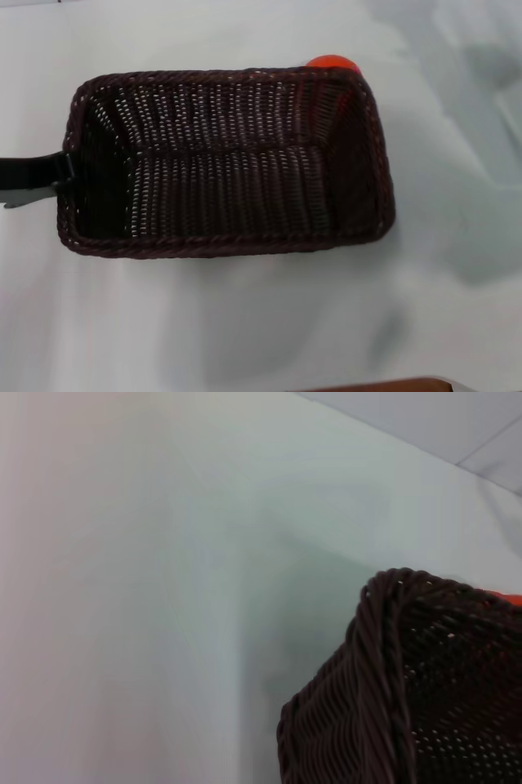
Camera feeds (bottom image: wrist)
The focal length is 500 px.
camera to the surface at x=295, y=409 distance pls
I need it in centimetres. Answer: Depth: 44.1 centimetres.
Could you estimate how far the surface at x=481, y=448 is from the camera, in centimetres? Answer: That's 51.9 centimetres.
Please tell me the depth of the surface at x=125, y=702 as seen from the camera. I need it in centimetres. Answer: The camera is 26.5 centimetres from the surface at x=125, y=702.
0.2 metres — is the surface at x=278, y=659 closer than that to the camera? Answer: no
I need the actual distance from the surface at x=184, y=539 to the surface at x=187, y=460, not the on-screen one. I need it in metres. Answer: About 0.066 metres, straight-line.
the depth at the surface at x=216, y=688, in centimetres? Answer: Looks like 29.6 centimetres.
